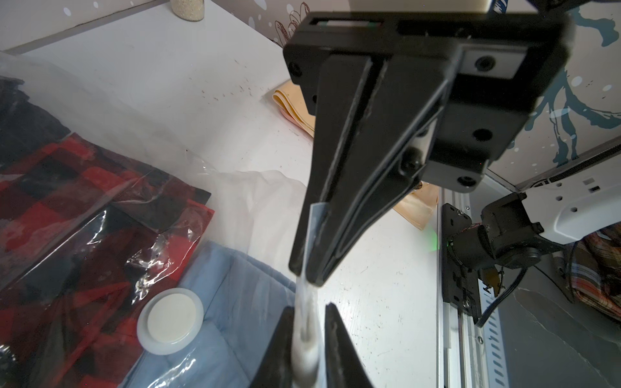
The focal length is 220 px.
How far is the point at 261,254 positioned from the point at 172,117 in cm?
24.3

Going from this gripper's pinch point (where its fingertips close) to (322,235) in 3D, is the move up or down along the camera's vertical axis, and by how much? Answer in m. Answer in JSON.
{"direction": "up", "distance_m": 0.036}

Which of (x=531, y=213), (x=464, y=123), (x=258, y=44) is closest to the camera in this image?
(x=464, y=123)

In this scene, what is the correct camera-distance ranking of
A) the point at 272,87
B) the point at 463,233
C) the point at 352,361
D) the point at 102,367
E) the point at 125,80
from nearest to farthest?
1. the point at 352,361
2. the point at 102,367
3. the point at 125,80
4. the point at 463,233
5. the point at 272,87

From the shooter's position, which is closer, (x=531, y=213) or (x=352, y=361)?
(x=352, y=361)

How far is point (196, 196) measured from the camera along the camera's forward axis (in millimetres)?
273

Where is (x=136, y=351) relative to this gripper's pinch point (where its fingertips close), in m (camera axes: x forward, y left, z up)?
(0.094, 0.151, -0.082)

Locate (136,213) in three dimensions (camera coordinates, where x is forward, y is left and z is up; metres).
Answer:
(0.232, 0.184, -0.024)

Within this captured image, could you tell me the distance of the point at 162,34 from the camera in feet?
1.358

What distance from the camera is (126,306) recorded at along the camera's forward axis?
7.79 inches

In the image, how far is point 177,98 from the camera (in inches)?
14.07

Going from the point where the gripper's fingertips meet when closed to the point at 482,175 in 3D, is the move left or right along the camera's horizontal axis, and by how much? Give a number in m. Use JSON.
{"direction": "right", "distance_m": 0.075}

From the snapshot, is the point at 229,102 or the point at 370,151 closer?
the point at 370,151

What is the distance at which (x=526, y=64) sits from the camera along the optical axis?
68 millimetres

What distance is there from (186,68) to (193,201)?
26.9 centimetres

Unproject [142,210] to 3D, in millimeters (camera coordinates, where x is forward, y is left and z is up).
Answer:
(235, 181, -21)

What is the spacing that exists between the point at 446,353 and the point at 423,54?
403mm

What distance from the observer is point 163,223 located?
23.9 centimetres

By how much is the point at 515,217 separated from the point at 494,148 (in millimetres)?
318

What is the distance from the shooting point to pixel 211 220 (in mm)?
283

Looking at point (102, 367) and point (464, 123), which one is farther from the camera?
point (102, 367)

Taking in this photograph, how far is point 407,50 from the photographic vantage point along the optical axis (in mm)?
72

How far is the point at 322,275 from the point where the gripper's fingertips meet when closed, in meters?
0.032

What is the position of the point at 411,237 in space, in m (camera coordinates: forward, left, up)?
(0.403, -0.190, -0.082)

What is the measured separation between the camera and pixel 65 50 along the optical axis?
0.328 meters

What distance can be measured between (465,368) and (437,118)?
1.345ft

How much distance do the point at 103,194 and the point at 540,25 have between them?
33.1 centimetres
